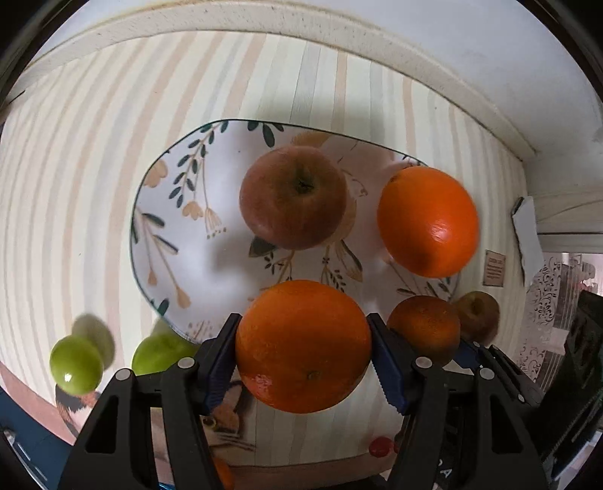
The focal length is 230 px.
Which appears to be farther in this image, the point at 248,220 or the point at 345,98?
the point at 345,98

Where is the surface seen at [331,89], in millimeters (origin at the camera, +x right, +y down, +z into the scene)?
(28, -164, 185)

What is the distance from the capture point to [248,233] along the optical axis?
0.538 feet

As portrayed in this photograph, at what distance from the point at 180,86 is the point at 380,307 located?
0.28 m

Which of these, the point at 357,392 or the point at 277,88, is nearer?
the point at 277,88

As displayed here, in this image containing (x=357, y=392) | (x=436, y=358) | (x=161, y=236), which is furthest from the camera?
(x=357, y=392)

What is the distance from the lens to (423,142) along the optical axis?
21.2 cm

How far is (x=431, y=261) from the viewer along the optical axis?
0.463 feet

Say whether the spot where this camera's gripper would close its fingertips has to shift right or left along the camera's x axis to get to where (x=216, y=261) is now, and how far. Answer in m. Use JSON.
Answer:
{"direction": "left", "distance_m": 0.062}

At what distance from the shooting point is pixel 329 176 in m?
0.11

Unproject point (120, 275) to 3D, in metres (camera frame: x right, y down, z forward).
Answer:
(-0.150, 0.016, 0.145)

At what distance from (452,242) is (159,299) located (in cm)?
19.8

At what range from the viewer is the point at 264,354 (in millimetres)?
85

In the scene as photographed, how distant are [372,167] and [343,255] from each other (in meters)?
0.08

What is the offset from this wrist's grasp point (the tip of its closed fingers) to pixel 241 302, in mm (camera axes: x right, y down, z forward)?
(-45, 0, 32)

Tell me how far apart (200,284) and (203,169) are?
8.3cm

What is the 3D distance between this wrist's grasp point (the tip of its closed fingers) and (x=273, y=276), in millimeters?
48

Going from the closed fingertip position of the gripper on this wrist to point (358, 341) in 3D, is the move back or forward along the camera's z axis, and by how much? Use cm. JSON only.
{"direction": "back", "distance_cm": 3.8}

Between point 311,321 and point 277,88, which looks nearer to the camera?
point 311,321

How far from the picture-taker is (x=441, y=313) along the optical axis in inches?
4.93

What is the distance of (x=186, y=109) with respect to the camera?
0.15 metres

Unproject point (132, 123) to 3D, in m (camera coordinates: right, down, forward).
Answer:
(-0.154, -0.120, 0.141)

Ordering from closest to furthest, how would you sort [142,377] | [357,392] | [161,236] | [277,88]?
1. [142,377]
2. [161,236]
3. [277,88]
4. [357,392]

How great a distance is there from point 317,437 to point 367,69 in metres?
0.41

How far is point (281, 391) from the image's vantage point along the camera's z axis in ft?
0.28

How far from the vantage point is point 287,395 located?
8.5 centimetres

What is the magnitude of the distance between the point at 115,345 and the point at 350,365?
0.20 metres
